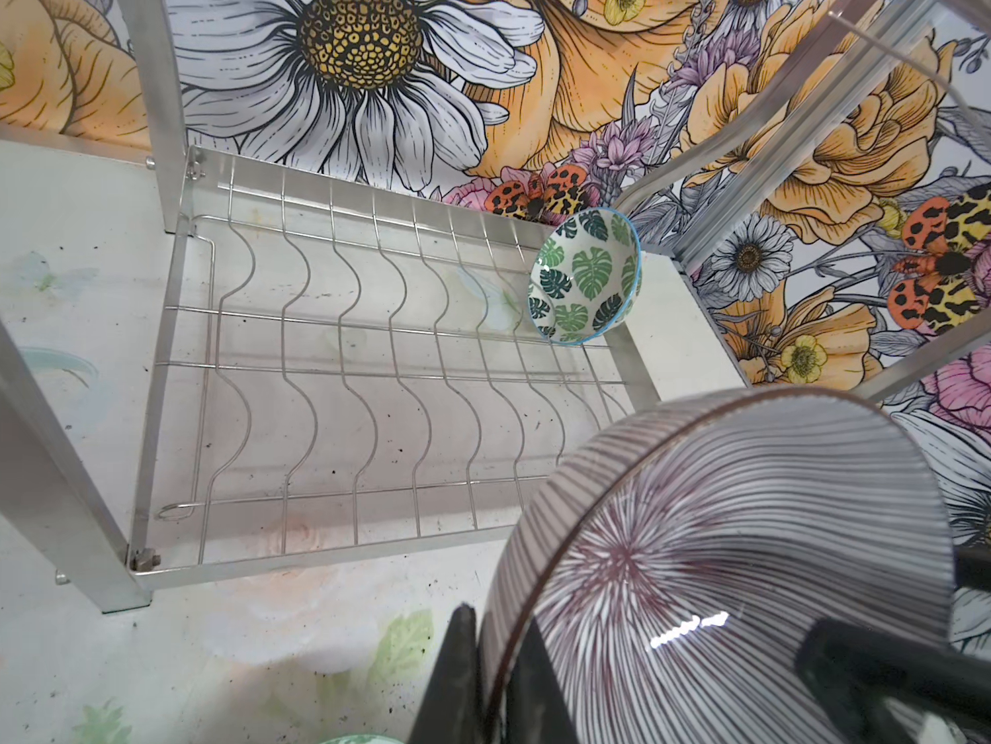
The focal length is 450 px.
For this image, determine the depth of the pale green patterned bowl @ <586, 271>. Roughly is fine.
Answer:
456 millimeters
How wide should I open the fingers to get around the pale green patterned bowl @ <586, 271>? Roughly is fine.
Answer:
104 millimeters
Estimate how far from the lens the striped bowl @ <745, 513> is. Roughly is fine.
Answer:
124 millimeters
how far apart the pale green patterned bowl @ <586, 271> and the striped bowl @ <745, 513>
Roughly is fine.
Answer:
362 millimeters
